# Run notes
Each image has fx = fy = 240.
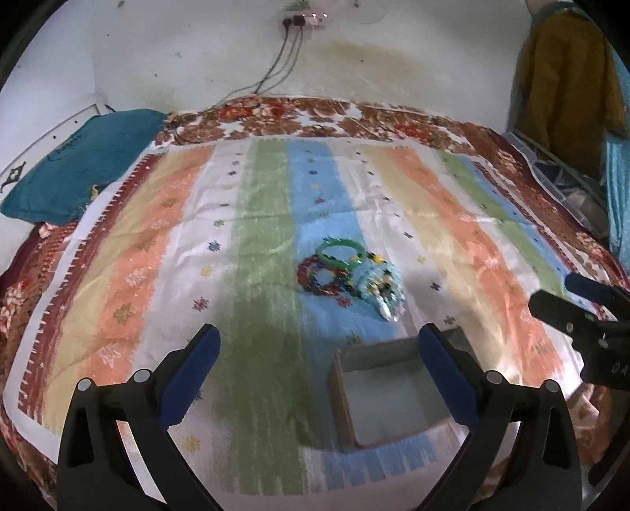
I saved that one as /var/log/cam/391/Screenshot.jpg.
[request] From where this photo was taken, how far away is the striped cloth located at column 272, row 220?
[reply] Roughly 41.3 centimeters
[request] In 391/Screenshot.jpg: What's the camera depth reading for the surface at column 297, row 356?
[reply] Roughly 25.1 centimeters
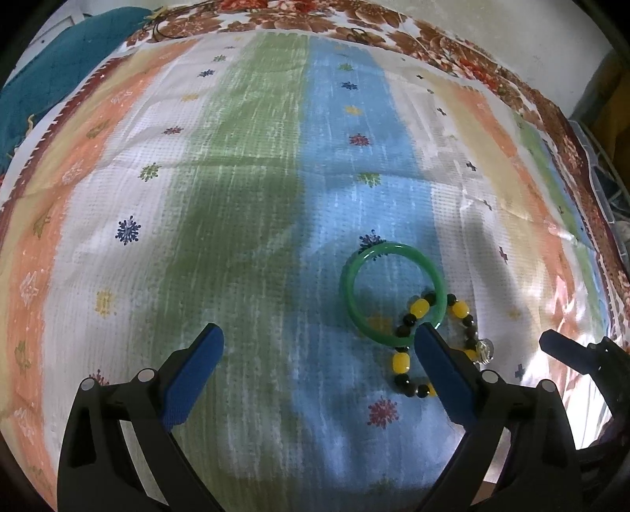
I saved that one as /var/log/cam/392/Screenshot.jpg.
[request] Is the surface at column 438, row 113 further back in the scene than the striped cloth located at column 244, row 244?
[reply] Yes
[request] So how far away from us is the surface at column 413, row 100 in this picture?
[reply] Roughly 26.9 centimeters
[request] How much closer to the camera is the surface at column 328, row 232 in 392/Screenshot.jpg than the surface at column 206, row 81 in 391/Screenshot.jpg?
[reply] 53.7 centimeters
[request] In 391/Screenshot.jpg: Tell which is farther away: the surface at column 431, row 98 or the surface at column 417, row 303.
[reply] The surface at column 431, row 98
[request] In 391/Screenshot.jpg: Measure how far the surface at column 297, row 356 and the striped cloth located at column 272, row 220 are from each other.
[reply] Roughly 24.6 centimeters
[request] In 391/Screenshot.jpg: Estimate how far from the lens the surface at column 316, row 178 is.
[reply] Roughly 52.3 centimeters
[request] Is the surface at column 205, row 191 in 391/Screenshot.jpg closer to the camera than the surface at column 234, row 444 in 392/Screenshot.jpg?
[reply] No
